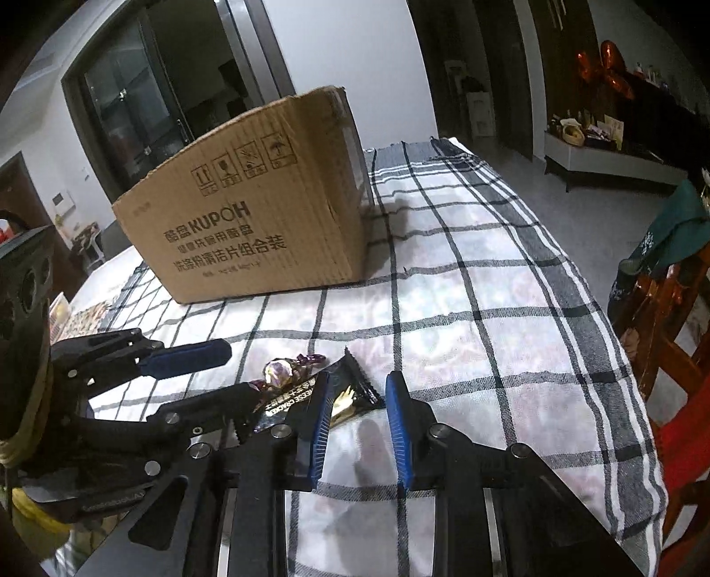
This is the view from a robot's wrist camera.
Is the spot at pixel <207, 249> more remote from the camera than the spot at pixel <123, 307>? (Y/N)

N

What depth does the camera see the spot at pixel <183, 136> at in cm?

111.8

Estimate the distance between the camera and the spot at pixel <305, 291>. (Unit: cm)

24.1

quick check: the spot at pixel <378, 297> or the spot at pixel <415, 530> closer to cam?

spot at pixel <415, 530>

From the spot at pixel <378, 297>, how far is the spot at pixel <441, 79> in cm?

345.6

Does the gap between the lens and the spot at pixel <441, 79> exceed 100 cm? (Y/N)

Y

Estimate the true distance between the spot at pixel <415, 530> and the spot at pixel <123, 307>. (Unit: cm)

53.3

